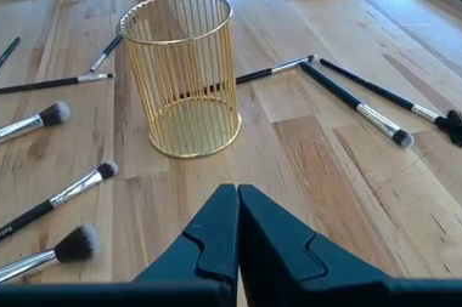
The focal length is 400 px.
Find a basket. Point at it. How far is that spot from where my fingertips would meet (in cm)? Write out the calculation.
Where the fingertips would meet: at (241, 200), depth ≈ 10.9 cm
Basket: at (179, 72), depth ≈ 26.7 cm
Forward = object depth − fingertip depth = 26.7 − 10.9 = 15.8 cm
Right of the fingertips ≈ -2.7 cm
Down from the fingertips ≈ -6.0 cm
Straight-line distance = √(forward² + right² + down²) = √(15.8² + (-2.7)² + (-6.0)²) = 17.1 cm
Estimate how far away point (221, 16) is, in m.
0.283
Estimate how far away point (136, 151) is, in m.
0.328
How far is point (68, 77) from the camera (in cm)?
43.2
